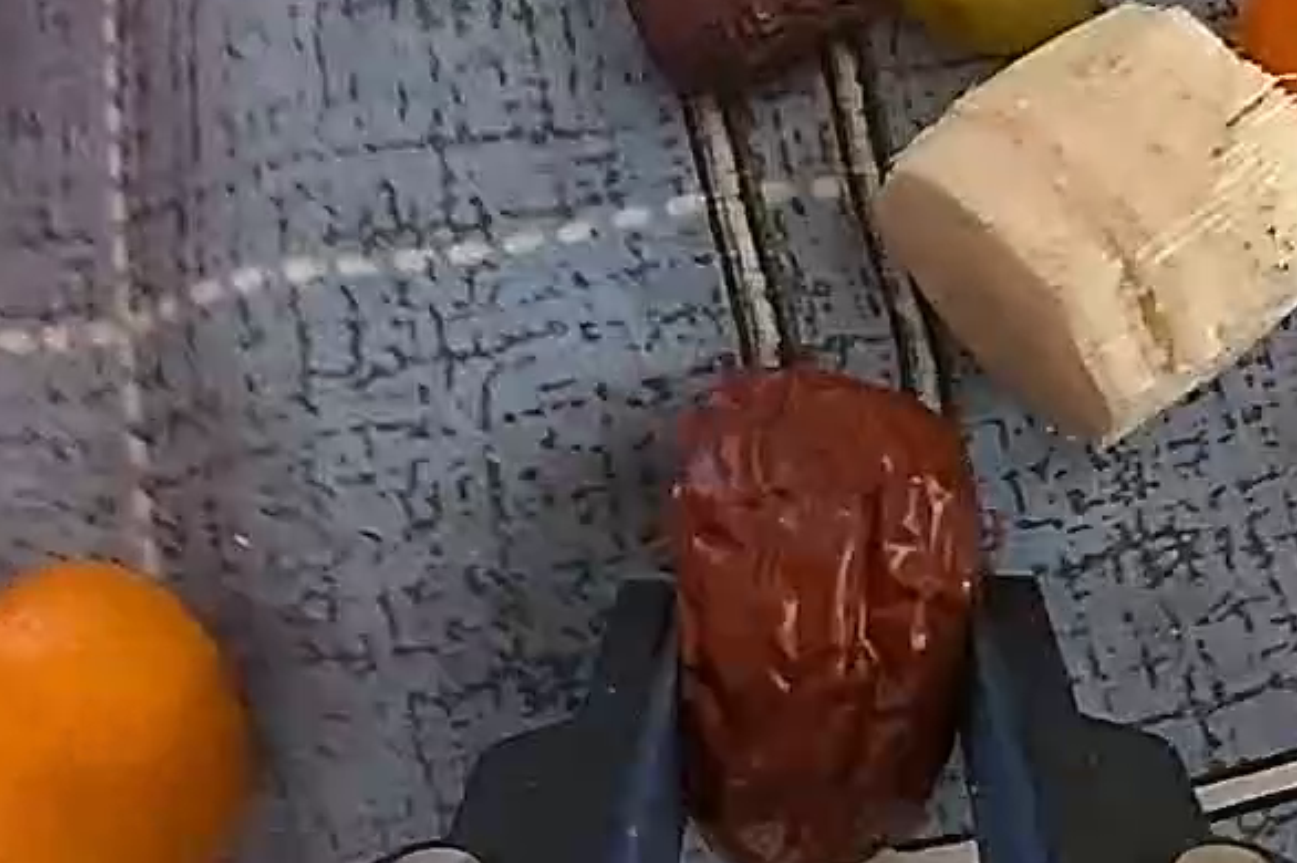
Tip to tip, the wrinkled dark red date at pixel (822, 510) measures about 4 cm.
